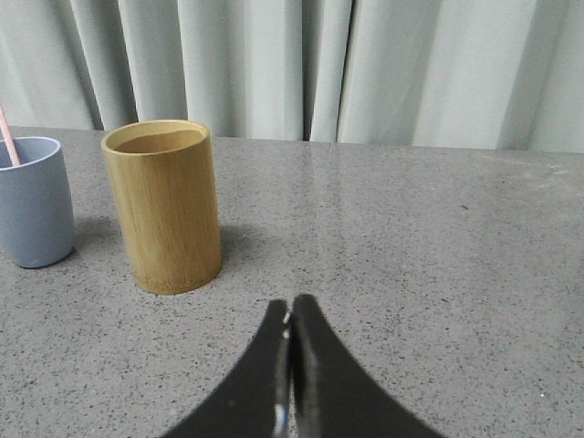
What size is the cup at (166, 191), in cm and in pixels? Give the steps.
Actual size ≈ 14.8 cm
Opposite edges: (150, 120), (190, 290)
Apparent size = √((190 - 150)² + (290 - 120)²) = 175 px
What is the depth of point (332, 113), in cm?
68.1
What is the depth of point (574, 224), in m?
0.480
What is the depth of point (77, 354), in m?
0.327
